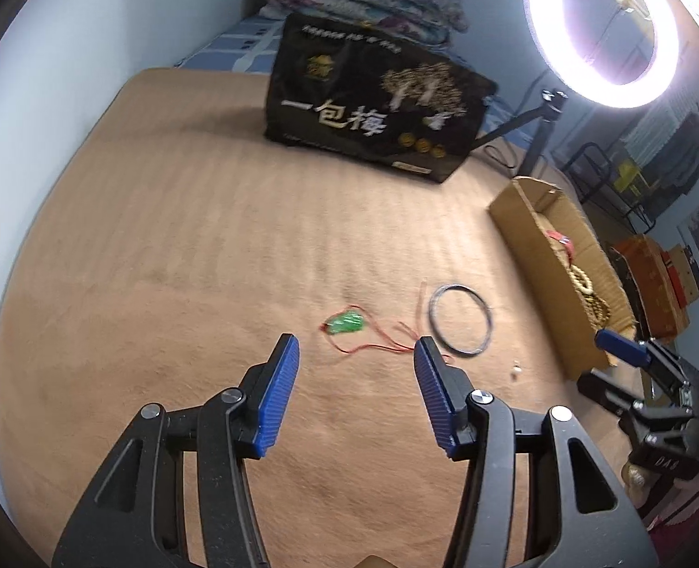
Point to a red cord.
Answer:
(377, 345)

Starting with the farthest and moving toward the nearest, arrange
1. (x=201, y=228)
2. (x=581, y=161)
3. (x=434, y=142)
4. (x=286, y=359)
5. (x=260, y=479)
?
(x=581, y=161) → (x=434, y=142) → (x=201, y=228) → (x=260, y=479) → (x=286, y=359)

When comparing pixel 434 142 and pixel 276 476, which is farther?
pixel 434 142

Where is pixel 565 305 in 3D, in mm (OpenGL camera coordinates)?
(230, -26, -238)

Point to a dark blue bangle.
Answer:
(459,316)

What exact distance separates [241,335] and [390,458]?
0.438ft

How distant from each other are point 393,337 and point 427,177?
208 millimetres

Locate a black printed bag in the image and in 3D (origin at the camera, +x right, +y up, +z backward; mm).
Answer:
(377,114), at (28, 175, -254)

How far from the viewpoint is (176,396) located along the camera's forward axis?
0.148 m

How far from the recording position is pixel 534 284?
28.1 cm

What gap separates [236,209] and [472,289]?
0.229 metres

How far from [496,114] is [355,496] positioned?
904mm

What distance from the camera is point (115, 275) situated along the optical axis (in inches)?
6.44

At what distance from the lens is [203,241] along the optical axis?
201 mm

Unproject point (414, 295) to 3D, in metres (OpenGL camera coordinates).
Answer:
(0.055, -0.010, -0.237)

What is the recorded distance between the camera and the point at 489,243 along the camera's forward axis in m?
0.302

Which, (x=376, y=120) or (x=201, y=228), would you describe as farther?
(x=376, y=120)

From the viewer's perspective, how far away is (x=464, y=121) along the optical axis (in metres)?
0.255

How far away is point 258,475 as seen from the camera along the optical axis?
142 mm

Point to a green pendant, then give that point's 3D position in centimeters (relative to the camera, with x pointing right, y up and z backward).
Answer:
(346,323), at (-0.3, -2.9, -20.7)

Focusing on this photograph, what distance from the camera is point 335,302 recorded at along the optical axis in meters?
0.213

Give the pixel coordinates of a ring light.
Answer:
(604, 40)
